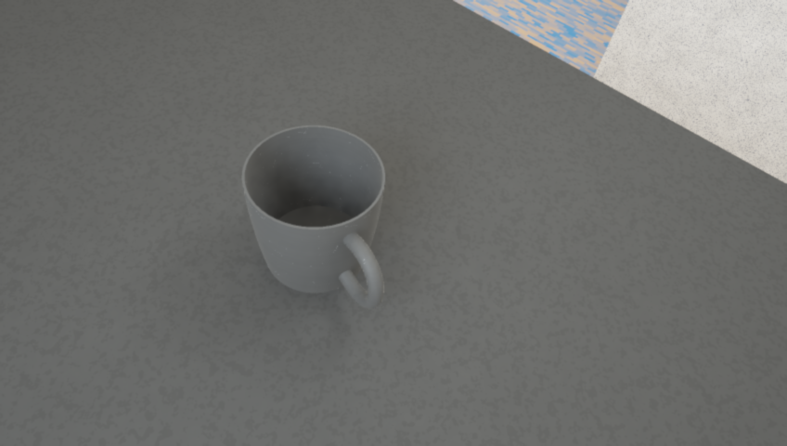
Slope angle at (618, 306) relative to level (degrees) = 0
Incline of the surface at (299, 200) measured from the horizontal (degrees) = 82
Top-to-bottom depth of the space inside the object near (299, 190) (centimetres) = 8
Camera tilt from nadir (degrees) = 39
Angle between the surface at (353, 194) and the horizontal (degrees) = 84
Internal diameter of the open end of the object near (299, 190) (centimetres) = 9
